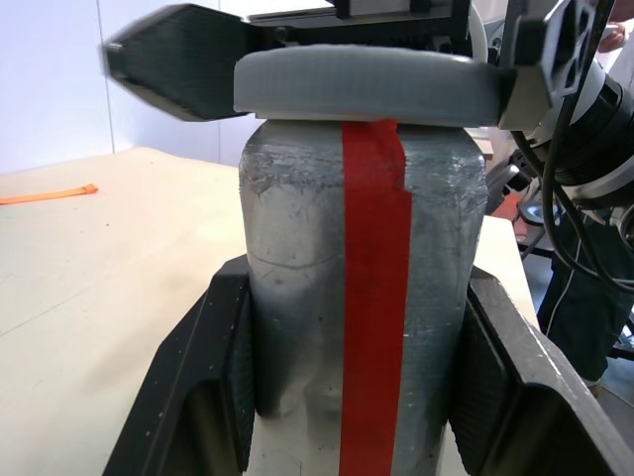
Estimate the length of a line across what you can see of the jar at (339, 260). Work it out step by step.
True size ~ 3.9 cm
Endpoints: (249, 260), (473, 260)
Apparent size = 473 - 249 = 224 px
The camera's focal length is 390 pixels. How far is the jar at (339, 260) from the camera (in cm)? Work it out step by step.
Depth = focal length * true size / apparent size = 390 * 3.9 / 224 = 6.8 cm
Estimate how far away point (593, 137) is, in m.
0.215
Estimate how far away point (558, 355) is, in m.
0.060
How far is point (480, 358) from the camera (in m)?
0.064
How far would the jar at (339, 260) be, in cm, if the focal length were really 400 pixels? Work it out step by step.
Depth = focal length * true size / apparent size = 400 * 3.9 / 224 = 7.0 cm
